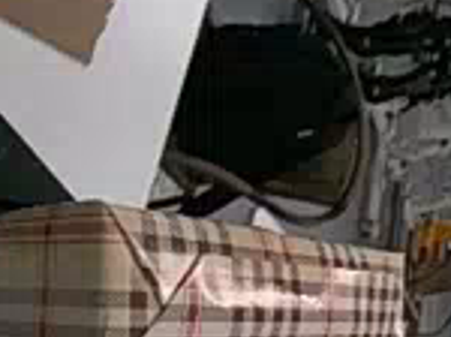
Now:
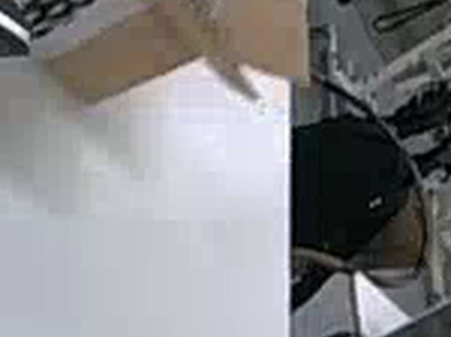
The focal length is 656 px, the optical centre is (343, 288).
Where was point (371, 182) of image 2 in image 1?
[308, 109]
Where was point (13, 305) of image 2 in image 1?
out of view
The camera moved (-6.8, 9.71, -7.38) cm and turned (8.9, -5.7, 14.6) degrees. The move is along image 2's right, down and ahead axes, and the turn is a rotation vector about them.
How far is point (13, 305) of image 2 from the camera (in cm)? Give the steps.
In image 1: out of view, so can't triangulate
Estimated depth ≈ 33.3 cm
